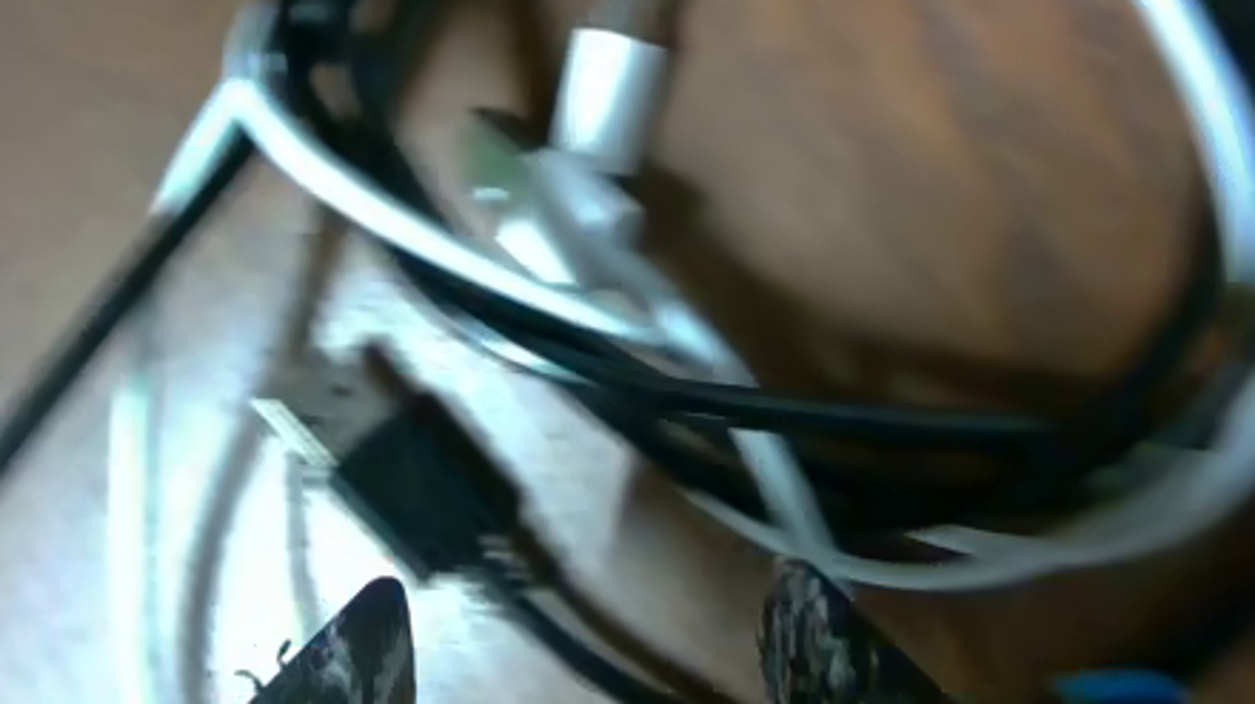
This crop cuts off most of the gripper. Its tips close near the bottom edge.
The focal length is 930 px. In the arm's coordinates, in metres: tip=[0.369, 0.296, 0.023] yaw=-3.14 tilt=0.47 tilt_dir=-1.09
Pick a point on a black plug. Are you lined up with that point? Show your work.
Black plug: at (423, 483)
Where the gripper would land: (618, 593)
Error right in the image ≈ -0.025 m
Error up in the image ≈ 0.015 m
Image right, in the arm's axes = (cos(yaw), sin(yaw)) = (cos(-3.14), sin(-3.14)) = (-1.000, -0.002)
Image up, in the arm's axes = (-sin(yaw), cos(yaw)) = (0.002, -1.000)
Move = error right × image right + error up × image up = -0.025 × (-1.000, -0.002) + 0.015 × (0.002, -1.000) = (0.025, -0.015) m
New position = tip + move = (0.369, 0.296) + (0.025, -0.015) = (0.394, 0.281) m
Length of the move = √(0.025² + (-0.015)²) = 0.029 m
Lined up (within 0.02 m)? 0.029 ≥ 0.02, so no
